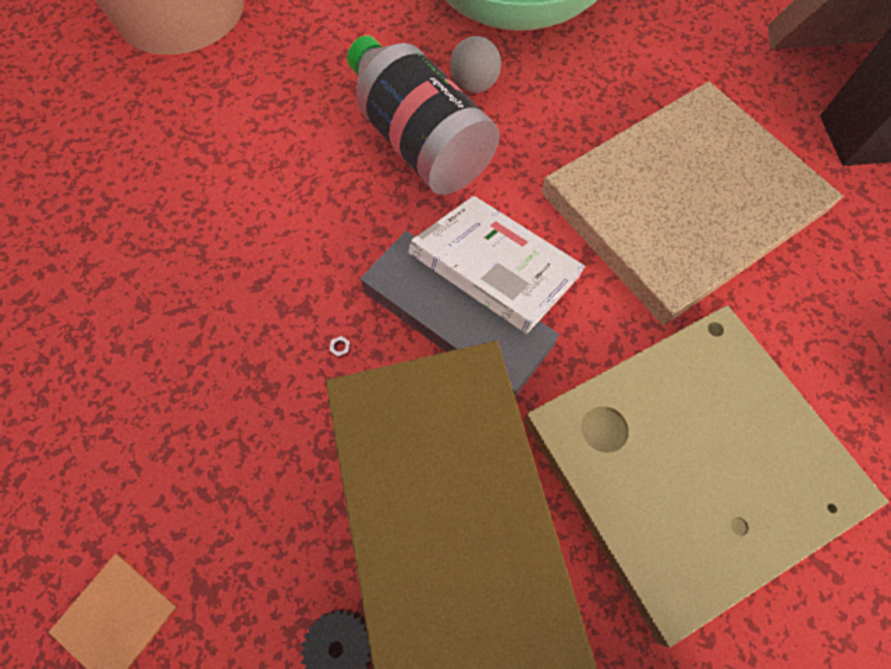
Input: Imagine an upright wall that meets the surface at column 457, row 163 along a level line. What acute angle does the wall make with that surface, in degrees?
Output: 0 degrees.
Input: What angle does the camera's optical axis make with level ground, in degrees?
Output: 67 degrees.
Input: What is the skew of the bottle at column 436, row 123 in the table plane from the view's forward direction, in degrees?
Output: 36 degrees.
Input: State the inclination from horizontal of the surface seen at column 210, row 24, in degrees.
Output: 85 degrees.
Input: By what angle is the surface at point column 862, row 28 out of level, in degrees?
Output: 68 degrees.
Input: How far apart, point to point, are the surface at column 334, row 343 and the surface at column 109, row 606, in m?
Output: 0.205 meters.
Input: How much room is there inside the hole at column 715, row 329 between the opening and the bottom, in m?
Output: 0.008 meters.
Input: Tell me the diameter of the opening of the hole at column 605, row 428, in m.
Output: 0.030 meters.
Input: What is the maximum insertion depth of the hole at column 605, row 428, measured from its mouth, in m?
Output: 0.006 meters.
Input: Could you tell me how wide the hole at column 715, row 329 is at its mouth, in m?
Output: 0.011 meters.
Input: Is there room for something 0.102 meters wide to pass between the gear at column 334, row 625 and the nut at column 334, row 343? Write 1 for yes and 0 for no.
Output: 1
